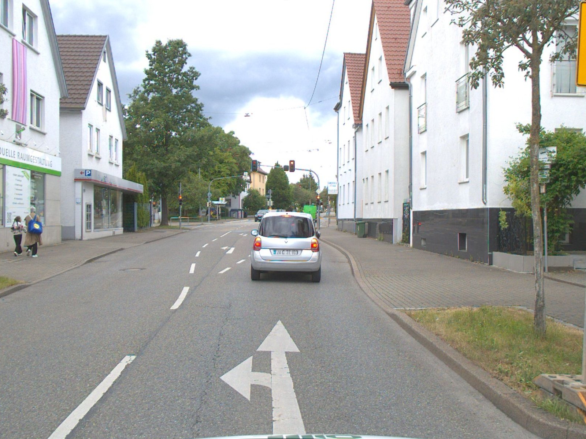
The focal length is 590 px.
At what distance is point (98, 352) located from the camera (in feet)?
21.5

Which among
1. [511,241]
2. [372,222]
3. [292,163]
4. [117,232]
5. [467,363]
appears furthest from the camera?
[292,163]

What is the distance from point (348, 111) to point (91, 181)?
67.7ft

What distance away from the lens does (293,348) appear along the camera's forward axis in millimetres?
6915

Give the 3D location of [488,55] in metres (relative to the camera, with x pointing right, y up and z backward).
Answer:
(2.51, 2.01, -7.61)

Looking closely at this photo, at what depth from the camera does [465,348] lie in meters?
6.45

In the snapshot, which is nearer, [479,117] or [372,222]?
[479,117]

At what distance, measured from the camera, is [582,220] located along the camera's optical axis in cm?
1693

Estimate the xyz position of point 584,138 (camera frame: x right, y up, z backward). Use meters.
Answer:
(7.20, 1.91, -14.71)

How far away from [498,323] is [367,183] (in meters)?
28.2

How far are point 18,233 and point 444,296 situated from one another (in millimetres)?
15012

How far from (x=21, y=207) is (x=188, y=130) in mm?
42062

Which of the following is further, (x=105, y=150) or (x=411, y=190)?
(x=105, y=150)

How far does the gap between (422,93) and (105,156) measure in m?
20.1

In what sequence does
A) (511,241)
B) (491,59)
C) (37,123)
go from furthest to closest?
(37,123) → (511,241) → (491,59)

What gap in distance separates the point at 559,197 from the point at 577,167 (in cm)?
123

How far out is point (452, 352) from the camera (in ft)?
21.1

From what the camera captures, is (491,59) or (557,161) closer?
(491,59)

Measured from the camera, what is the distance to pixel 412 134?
25.1 meters

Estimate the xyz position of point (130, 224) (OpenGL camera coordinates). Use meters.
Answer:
(-12.33, -0.34, -44.72)

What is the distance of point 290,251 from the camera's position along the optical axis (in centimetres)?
1315

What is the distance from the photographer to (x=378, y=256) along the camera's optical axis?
20.8m

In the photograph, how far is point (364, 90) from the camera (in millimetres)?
35985
